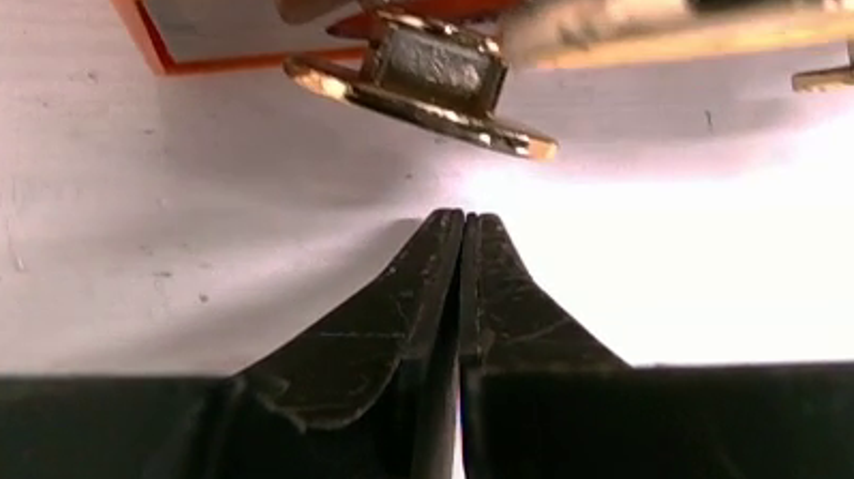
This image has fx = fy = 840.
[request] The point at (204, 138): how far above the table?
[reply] Its height is 0.0 cm.
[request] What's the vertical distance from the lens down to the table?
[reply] It's 15.0 cm up.
